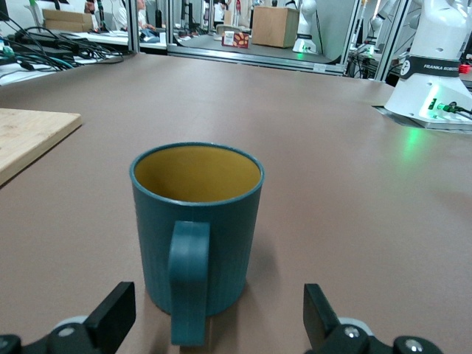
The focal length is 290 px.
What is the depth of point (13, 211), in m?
0.265
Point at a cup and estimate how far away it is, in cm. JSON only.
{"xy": [197, 189], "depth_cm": 22.0}
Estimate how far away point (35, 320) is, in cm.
17.6
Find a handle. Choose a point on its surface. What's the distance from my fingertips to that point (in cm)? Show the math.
Where the fingertips would meet: at (220, 288), depth ≈ 16.4 cm
Handle: at (190, 237), depth ≈ 13.4 cm
Forward = object depth - fingertip depth = 13.4 - 16.4 = -3.0 cm
Right of the fingertips ≈ -1.2 cm
Down from the fingertips ≈ -3.5 cm
Total distance = √(forward² + right² + down²) = √((-3.0)² + (-1.2)² + (-3.5)²) = 4.8 cm
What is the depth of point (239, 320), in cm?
18.9
